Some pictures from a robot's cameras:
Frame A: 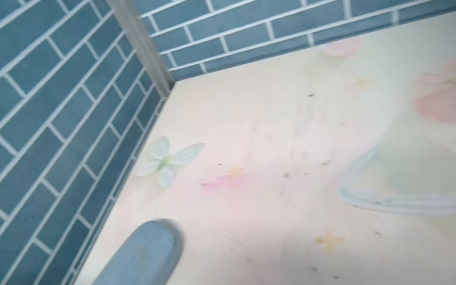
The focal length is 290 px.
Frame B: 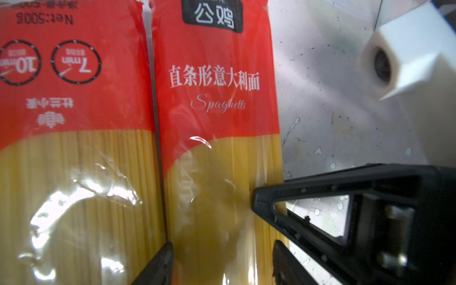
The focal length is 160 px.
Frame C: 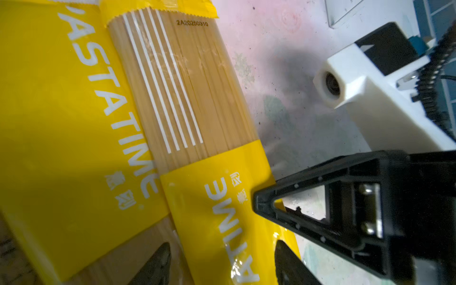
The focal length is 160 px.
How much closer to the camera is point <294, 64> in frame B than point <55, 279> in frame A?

22.2 centimeters

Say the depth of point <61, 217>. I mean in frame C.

8.4 centimeters

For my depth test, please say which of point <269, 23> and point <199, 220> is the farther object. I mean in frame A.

point <269, 23>

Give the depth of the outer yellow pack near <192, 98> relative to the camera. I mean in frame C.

11.6 centimeters

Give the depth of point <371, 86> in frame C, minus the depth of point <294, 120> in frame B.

-6.3 centimeters

